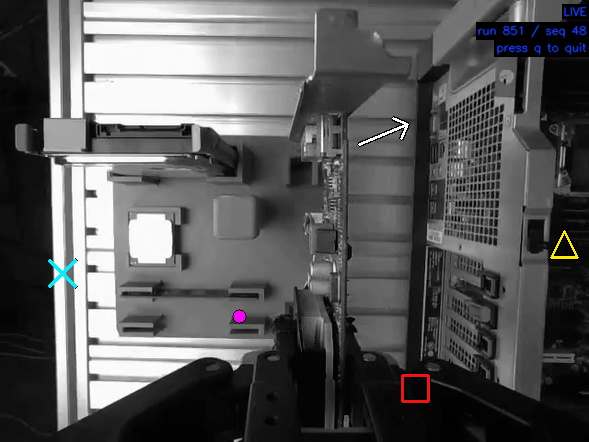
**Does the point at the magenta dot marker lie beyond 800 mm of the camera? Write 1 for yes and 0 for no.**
0

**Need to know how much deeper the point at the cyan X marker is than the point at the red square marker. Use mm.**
Approx. 285 mm

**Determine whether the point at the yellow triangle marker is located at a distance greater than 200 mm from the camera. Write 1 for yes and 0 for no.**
1

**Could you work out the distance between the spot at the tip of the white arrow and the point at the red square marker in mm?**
Approx. 316 mm

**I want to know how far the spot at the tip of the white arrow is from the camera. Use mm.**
Approx. 368 mm

